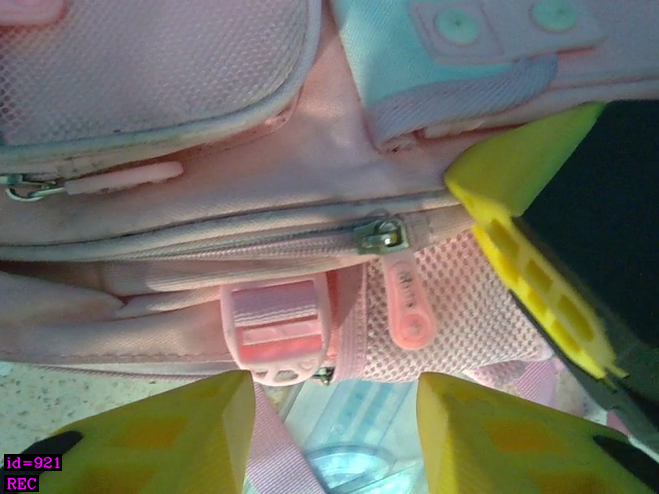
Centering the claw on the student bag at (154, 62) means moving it 49 mm to the left and 68 mm up.
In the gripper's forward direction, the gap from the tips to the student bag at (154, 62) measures 49 mm.
